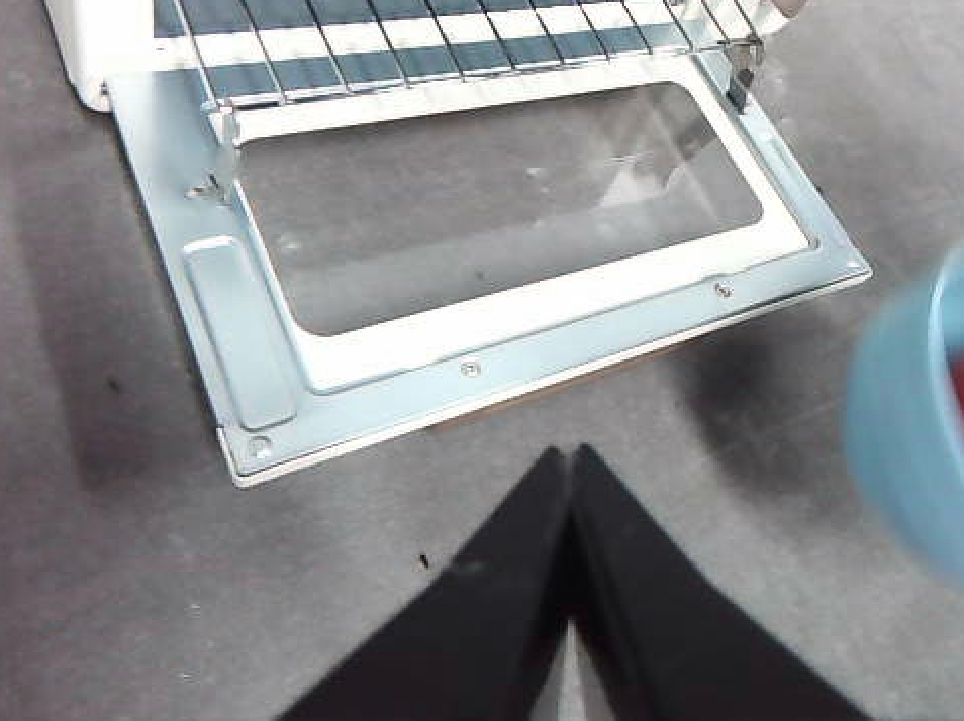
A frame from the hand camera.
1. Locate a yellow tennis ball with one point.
I don't see a yellow tennis ball.
2. Point to a bowl.
x=922, y=449
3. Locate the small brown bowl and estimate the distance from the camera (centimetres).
I can't find the small brown bowl in this picture.
